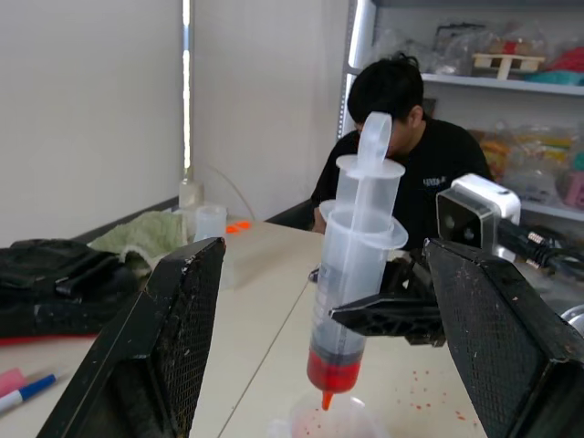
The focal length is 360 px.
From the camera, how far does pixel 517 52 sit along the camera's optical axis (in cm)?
138.0

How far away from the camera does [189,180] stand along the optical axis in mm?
795

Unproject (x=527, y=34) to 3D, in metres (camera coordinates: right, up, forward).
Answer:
(0.911, 0.730, 1.354)

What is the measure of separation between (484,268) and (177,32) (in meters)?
1.166

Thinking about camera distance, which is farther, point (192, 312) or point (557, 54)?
point (557, 54)

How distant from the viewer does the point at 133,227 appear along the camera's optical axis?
2.067ft

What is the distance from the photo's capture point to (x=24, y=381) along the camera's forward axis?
36.3 centimetres

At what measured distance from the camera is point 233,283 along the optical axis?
1.963 feet

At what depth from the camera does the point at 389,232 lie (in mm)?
202

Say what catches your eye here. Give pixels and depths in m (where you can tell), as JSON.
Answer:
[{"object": "syringe", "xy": [358, 265], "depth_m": 0.205}, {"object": "little red liquid", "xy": [332, 370], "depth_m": 0.241}, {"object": "person", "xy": [401, 145]}]

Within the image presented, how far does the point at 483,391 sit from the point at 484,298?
0.063 feet

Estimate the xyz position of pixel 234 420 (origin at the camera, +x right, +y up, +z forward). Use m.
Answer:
(-0.057, -0.198, 0.358)

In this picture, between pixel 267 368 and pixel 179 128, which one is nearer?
pixel 267 368

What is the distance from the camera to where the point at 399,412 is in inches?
15.08

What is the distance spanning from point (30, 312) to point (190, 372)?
43.9cm

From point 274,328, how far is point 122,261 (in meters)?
0.252

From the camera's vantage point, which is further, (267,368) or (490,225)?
(267,368)

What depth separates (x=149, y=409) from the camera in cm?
6.2
